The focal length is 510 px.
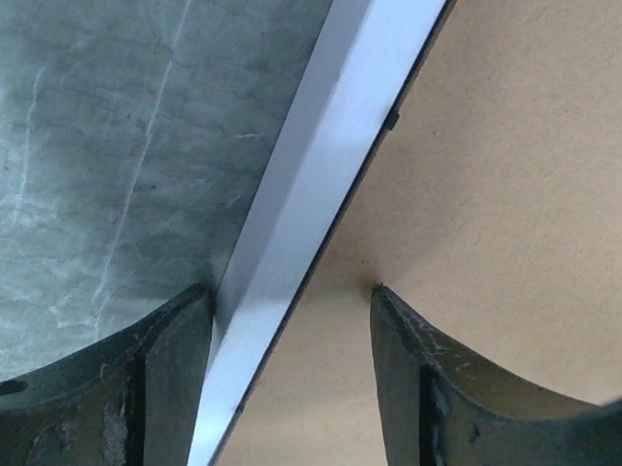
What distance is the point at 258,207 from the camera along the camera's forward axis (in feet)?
0.43

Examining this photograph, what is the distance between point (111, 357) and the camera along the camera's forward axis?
0.291ft

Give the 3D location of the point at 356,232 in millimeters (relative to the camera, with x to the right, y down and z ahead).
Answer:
(12, 0, 135)

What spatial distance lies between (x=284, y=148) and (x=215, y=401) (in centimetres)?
9.0

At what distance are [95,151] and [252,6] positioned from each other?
0.05m

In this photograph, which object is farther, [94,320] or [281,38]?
[94,320]

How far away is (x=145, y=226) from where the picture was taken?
0.13m

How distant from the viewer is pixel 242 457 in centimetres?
19.4

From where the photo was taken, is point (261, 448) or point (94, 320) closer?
point (94, 320)

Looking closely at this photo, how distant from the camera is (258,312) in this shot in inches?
5.60

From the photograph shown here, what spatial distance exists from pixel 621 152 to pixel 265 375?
0.418ft

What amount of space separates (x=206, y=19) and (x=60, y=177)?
0.155 feet

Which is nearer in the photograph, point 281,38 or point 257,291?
point 281,38

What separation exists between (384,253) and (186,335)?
0.06 meters

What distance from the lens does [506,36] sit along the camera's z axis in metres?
0.11

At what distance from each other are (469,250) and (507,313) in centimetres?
4.6

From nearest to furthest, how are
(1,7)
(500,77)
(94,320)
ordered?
(1,7) → (500,77) → (94,320)

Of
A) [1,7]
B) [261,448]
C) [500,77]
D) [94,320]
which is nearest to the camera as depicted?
[1,7]

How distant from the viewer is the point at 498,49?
114 millimetres

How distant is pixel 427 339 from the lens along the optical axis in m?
0.10

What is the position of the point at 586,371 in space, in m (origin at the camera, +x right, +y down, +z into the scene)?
(0.133, 0.067, 0.245)

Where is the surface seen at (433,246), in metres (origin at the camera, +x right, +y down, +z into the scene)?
(0.036, 0.004, 0.150)

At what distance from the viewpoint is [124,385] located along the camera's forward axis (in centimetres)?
8.0
